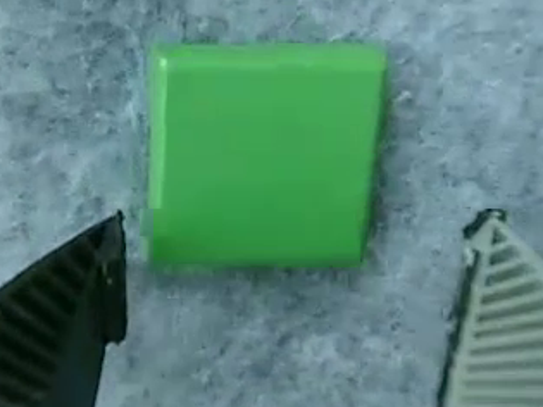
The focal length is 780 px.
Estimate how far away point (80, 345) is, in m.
0.106
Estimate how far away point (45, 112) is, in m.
0.126
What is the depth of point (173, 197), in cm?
12.2
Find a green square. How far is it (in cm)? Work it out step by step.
Position in the image: (264, 130)
Edges: (152, 156), (374, 156)
Apparent size = 374 − 152 = 222 px
True size ≈ 3.4 cm
Distance = focal length × true size ÷ apparent size = 780 × 3.4 ÷ 222 = 11.9 cm
